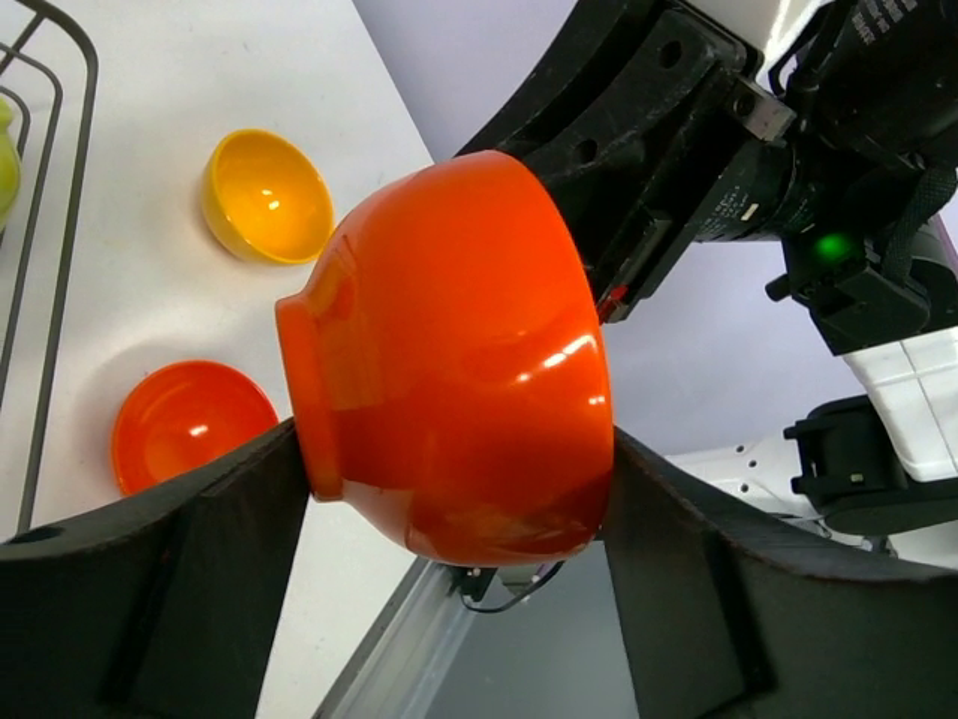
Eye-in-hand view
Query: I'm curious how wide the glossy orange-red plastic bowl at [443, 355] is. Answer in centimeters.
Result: 6.6cm
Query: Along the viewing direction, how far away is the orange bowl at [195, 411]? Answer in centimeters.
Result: 40.4cm
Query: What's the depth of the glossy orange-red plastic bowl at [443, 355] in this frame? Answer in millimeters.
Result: 111mm
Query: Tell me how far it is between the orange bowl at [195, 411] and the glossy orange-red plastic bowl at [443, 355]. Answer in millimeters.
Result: 350mm
